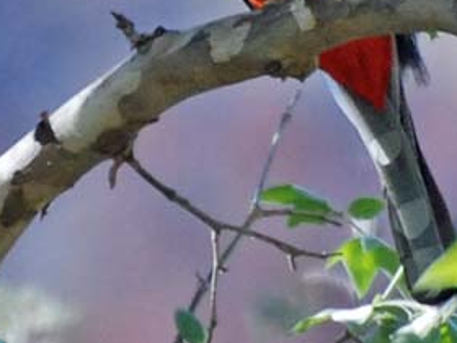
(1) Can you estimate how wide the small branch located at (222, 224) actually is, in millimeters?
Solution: about 5 mm
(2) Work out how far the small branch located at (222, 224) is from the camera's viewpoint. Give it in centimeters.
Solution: about 94 cm
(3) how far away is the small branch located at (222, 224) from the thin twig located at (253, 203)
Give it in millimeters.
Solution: about 87 mm
